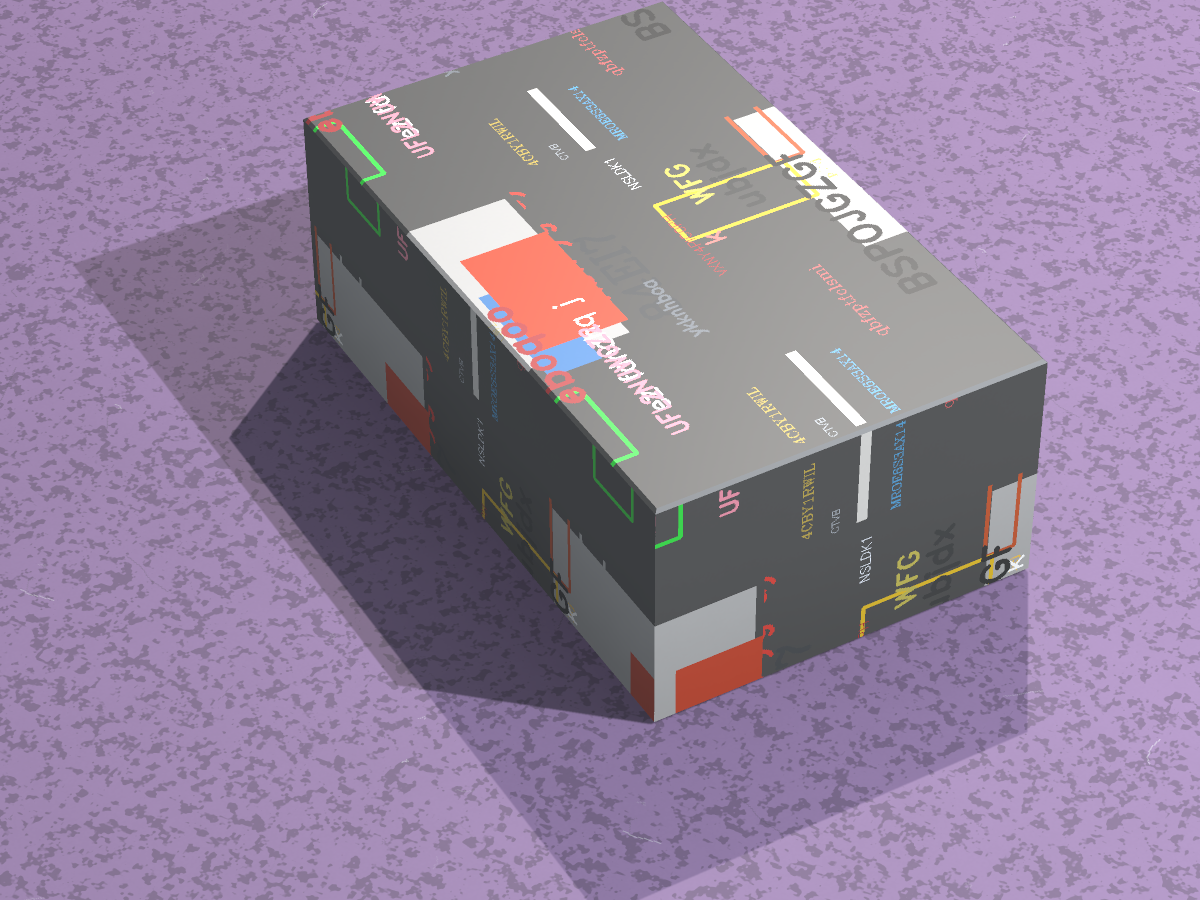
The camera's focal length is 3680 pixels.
Prompt: What's the z-distance of the box located at (673,353) from the camera?
Response: ~81.5 cm

Prompt: Point (978,528) closer than 200 cm to the lens? True or false?
Response: True

Prompt: What depth would a depth sensor at the camera report for point (985,338)?
Response: ~81.8 cm

Prompt: From where this photo was taken, how far away is point (874,465)?
Response: ~80.2 cm

Prompt: How far off is point (874,465) from the box located at (673,353)?
Response: ~5.2 cm

Prompt: Range to point (490,241)?
Response: ~84.6 cm

